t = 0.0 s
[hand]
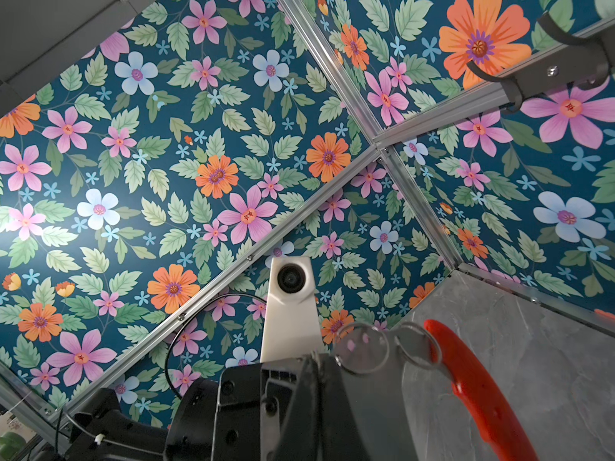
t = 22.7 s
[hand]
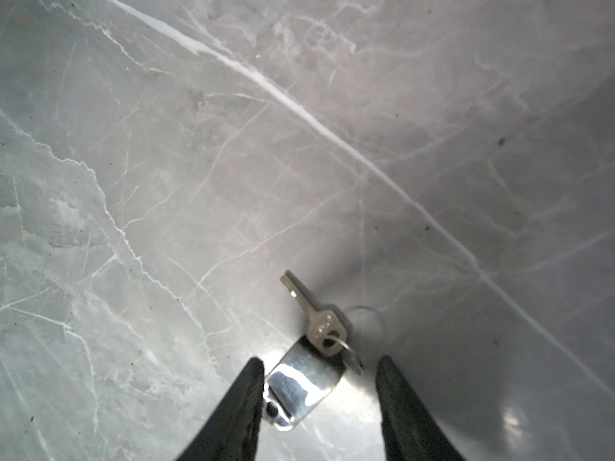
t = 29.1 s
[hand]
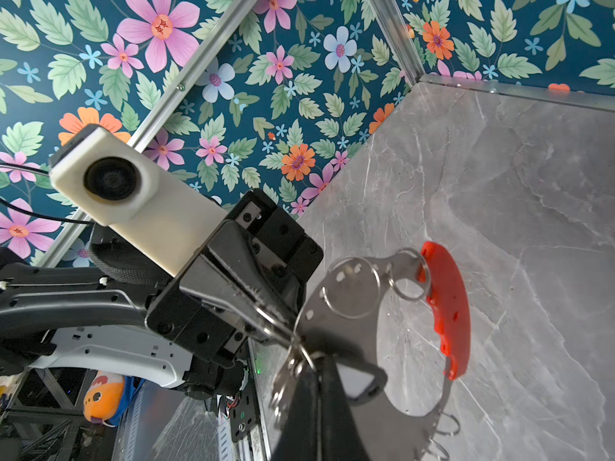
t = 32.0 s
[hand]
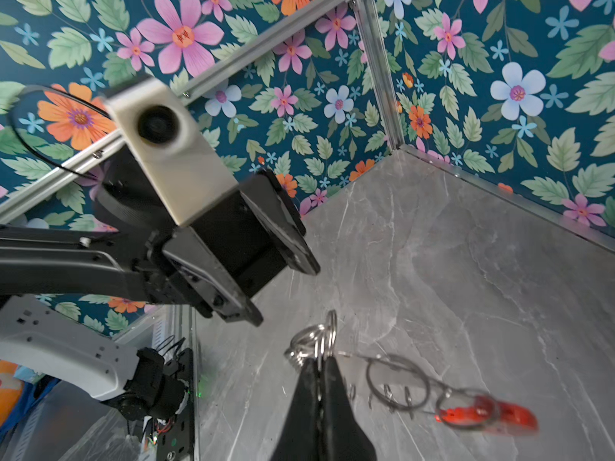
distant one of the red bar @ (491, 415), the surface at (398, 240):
surface at (398, 240)
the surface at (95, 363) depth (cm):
38.9
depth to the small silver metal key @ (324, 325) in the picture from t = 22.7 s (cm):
10.4
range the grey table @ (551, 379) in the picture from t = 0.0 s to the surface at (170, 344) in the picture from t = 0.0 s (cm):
78.6
